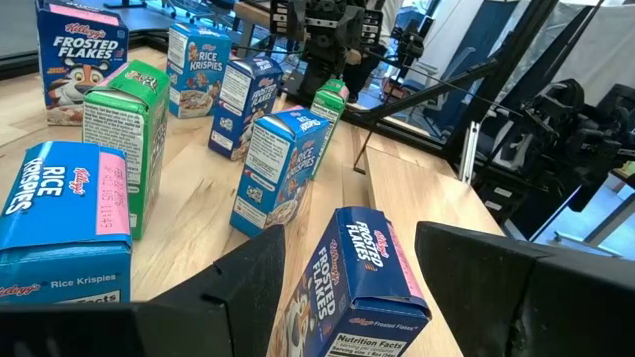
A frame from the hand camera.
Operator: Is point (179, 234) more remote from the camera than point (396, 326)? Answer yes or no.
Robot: yes
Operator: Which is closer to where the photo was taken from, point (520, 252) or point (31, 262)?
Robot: point (520, 252)
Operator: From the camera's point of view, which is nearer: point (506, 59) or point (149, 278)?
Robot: point (149, 278)
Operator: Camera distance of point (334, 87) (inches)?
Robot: 17.2 in
